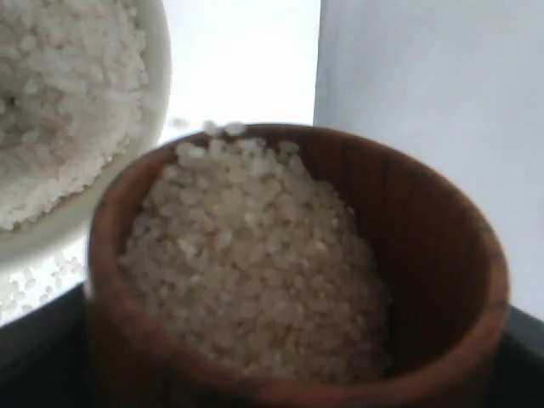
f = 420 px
Query: the depth at the surface at <81, 163>? Answer in centimeters.
Result: 14.8
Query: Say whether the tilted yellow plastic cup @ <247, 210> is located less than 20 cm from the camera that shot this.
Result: Not visible.
Query: Give a pixel on the small reddish-brown wooden cup, and its distance along the optical axis in centimeters.
Result: <425, 255>, 10.1 cm
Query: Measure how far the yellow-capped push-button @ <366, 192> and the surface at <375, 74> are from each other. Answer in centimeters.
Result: Not in the image.
